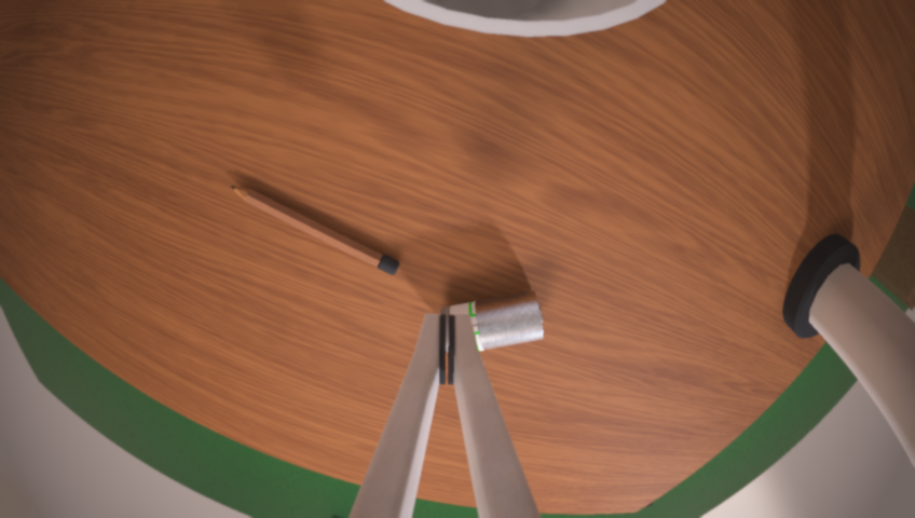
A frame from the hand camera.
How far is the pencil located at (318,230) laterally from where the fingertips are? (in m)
Left 0.064 metres
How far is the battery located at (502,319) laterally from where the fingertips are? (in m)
Right 0.026 metres
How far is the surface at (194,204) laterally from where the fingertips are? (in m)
Left 0.147 metres
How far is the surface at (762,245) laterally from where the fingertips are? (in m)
Right 0.203 metres
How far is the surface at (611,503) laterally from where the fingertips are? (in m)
Right 0.199 metres
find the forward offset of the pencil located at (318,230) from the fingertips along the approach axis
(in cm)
5.1 centimetres
